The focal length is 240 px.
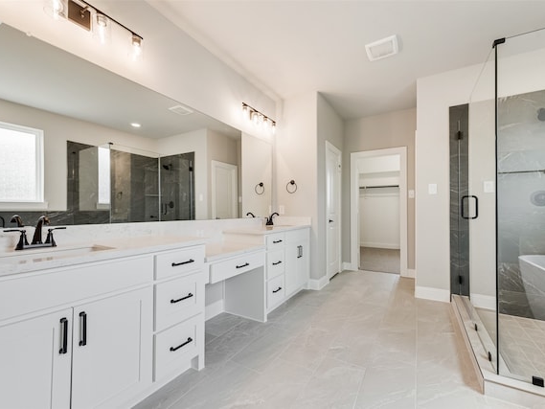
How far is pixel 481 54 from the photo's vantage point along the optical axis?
243 centimetres

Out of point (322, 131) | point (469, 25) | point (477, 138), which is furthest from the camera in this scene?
point (322, 131)

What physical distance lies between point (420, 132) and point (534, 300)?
2038 mm

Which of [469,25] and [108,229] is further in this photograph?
[469,25]

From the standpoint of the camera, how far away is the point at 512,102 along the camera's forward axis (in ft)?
7.39

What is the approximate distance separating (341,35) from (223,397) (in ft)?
9.71

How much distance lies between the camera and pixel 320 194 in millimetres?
3290

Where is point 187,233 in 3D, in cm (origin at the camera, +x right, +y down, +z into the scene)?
(-78, 26, 221)

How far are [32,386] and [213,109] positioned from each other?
7.52ft

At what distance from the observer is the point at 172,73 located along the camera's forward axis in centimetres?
209

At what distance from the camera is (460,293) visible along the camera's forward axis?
2669 millimetres

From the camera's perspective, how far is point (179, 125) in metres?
2.16

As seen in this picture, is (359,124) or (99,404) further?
(359,124)

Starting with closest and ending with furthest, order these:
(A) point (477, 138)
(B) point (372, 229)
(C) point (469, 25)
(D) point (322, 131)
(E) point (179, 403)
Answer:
(E) point (179, 403) → (C) point (469, 25) → (A) point (477, 138) → (D) point (322, 131) → (B) point (372, 229)

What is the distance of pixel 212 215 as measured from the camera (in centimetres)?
249

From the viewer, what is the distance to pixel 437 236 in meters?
2.81

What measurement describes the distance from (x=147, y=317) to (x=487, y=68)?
3.42 meters

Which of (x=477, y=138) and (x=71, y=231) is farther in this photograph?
(x=477, y=138)

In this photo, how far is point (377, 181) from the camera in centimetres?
622

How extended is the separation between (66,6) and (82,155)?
2.87ft

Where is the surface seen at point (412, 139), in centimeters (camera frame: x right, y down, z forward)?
(223, -104, 371)

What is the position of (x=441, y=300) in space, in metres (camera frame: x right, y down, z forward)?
(2.01, 1.14, 2.75)

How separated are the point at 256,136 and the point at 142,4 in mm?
1615
